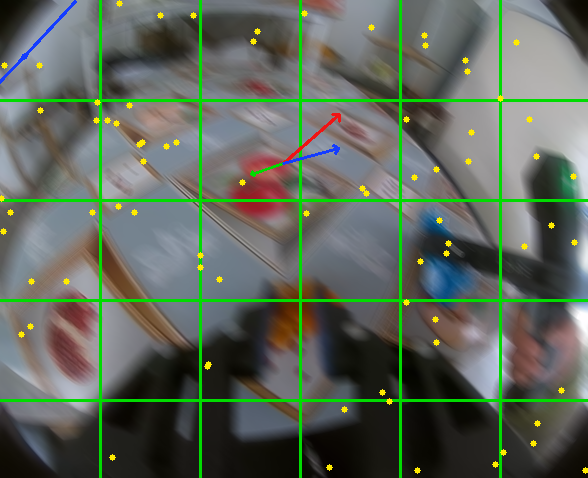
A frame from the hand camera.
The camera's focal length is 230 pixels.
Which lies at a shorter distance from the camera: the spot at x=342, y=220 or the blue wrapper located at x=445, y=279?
The blue wrapper located at x=445, y=279.
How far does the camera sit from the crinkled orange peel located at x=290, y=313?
4.6 inches from the camera.
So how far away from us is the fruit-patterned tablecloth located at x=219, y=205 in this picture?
The fruit-patterned tablecloth located at x=219, y=205 sits about 6.8 inches away.
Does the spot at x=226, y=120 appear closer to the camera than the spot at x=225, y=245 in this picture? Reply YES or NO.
NO.
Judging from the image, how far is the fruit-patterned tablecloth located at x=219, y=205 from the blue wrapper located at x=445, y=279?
Somewhere around 7.5 inches.
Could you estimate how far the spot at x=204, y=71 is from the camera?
The spot at x=204, y=71 sits about 16.5 inches away.
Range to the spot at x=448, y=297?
Maybe 5.8 inches.
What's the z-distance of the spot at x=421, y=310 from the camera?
Roughly 6.1 inches.
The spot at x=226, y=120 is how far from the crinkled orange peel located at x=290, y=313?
I get 10.3 inches.
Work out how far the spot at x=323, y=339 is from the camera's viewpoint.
The camera is 3.0 inches from the spot at x=323, y=339.
